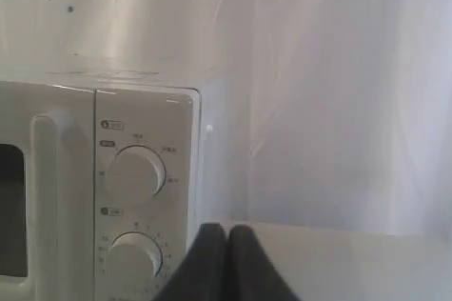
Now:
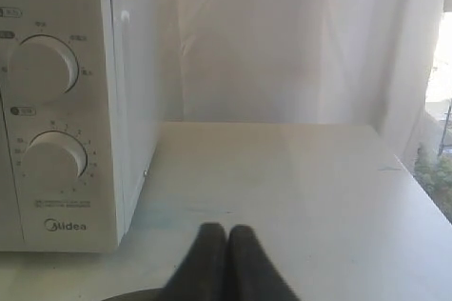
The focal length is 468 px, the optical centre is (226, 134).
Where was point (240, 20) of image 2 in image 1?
[310, 126]
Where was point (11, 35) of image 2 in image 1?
[112, 144]
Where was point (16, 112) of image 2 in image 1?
[105, 212]
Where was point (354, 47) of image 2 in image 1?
[426, 158]
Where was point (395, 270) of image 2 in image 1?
out of view
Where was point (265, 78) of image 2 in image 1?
[333, 183]
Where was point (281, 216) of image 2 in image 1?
out of view
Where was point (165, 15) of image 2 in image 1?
[238, 119]
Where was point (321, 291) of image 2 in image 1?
out of view
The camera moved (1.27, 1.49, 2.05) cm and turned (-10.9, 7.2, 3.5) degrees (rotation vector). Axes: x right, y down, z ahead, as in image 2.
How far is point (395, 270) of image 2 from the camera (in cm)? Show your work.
Same point in image 1: out of view, so can't triangulate
Estimated depth ≈ 42.3 cm
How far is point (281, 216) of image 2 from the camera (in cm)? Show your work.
Same point in image 1: out of view, so can't triangulate
Estimated depth ≈ 50.6 cm
